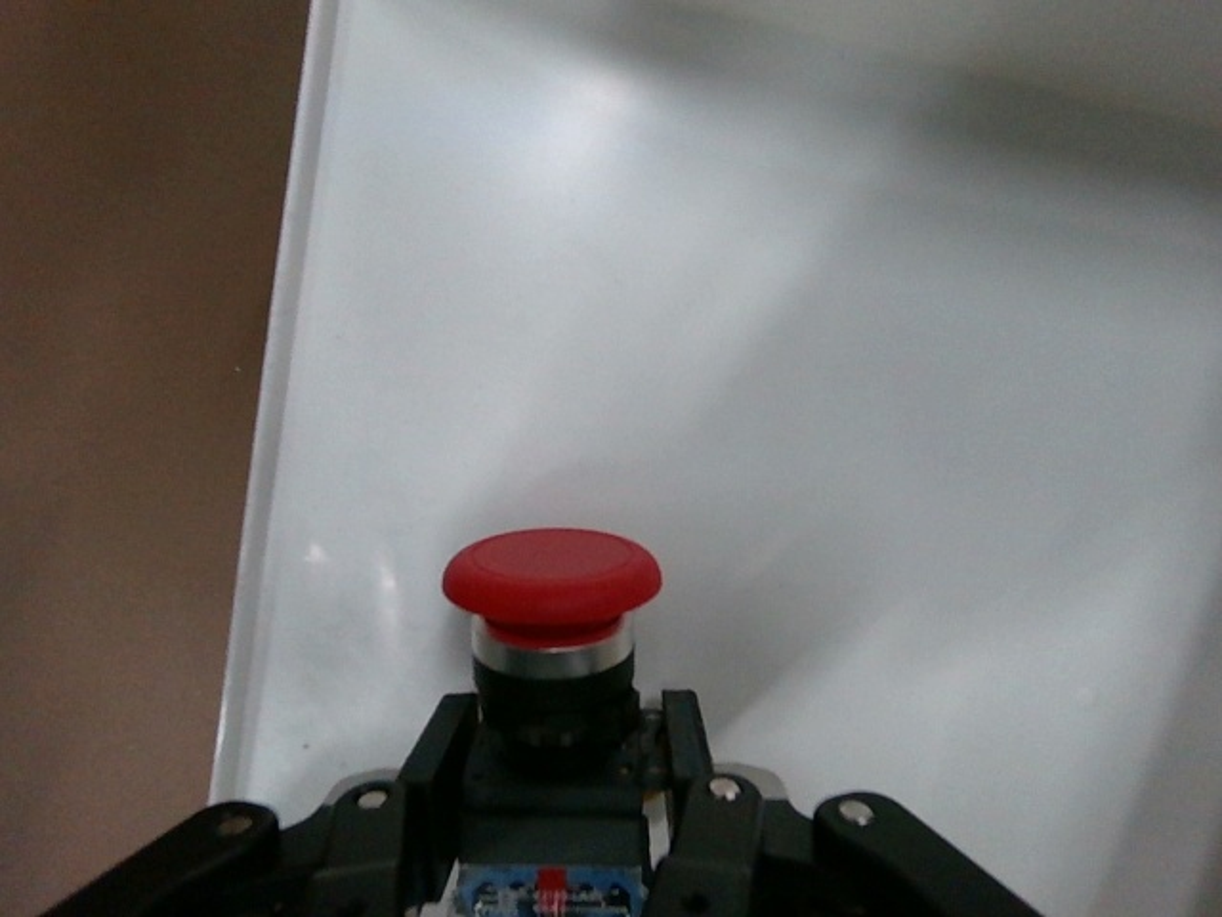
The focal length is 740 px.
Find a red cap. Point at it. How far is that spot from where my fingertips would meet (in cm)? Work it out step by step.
Where the fingertips would meet: at (566, 730), depth ≈ 16.4 cm
Red cap: at (548, 587), depth ≈ 12.1 cm
Ahead = object depth − fingertip depth = 12.1 − 16.4 = -4.3 cm
Right of the fingertips ≈ 0.0 cm
Down from the fingertips ≈ -3.9 cm
Distance = √(ahead² + right² + down²) = √((-4.3)² + 0.0² + (-3.9)²) = 5.8 cm
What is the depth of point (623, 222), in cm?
18.1
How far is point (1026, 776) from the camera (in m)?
0.205
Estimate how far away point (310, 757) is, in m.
0.206
